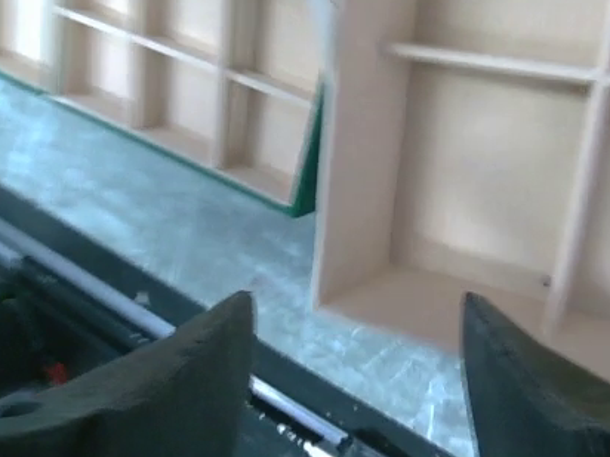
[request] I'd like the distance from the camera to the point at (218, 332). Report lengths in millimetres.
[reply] 120 mm or so.
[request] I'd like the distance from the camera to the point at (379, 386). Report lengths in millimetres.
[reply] 263 mm or so.
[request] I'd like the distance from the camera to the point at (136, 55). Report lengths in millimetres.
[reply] 287 mm or so.
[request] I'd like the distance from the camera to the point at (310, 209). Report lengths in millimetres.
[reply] 241 mm or so.
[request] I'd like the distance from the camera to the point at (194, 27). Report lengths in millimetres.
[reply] 268 mm or so.
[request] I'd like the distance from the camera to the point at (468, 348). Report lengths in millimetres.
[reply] 135 mm or so.
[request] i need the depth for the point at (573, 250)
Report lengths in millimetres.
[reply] Close to 195 mm.
